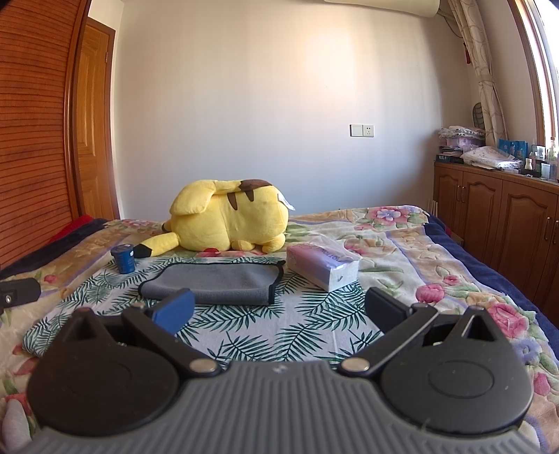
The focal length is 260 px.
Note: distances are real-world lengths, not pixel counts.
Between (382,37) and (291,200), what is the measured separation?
4.732 feet

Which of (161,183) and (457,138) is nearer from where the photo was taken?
(457,138)

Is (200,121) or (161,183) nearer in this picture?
(200,121)

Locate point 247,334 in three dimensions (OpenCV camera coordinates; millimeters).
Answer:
(-54, 168, 389)

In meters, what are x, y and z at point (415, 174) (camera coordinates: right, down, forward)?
(0.987, -0.407, 1.688)

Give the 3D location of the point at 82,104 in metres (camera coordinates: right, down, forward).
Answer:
(-1.420, -0.893, 1.273)

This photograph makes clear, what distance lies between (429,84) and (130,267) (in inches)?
82.81

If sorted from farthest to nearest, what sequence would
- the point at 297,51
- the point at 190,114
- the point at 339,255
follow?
the point at 190,114, the point at 297,51, the point at 339,255

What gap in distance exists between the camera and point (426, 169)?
166.9 centimetres

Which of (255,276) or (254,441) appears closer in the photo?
(254,441)

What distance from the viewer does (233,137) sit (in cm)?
170.3

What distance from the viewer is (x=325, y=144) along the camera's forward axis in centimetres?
168.4

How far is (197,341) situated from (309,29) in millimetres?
1954

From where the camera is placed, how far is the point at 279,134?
5.531ft

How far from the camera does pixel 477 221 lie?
1174 millimetres

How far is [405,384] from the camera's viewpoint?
47 millimetres

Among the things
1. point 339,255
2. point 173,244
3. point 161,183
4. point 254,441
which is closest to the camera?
point 254,441

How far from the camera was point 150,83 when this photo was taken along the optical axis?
1.577 m

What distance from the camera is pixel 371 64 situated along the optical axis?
148.6 centimetres

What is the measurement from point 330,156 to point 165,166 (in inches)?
47.83

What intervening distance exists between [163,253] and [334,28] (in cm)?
182.6

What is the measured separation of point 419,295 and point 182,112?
1.837 m

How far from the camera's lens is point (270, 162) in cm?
174.7
